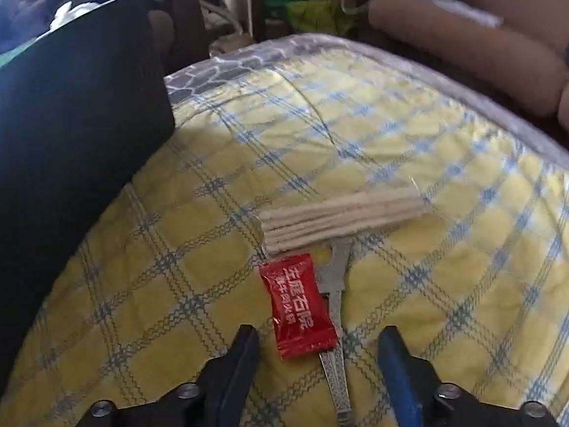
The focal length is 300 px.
What is the distance between the camera and the red packet? A rough figure will do. Approximately 13 centimeters
Camera distance of the yellow cloth? A rough figure will do. Approximately 14 centimeters
gripper aperture needed for the red packet? A rough figure will do. Approximately 2 centimeters
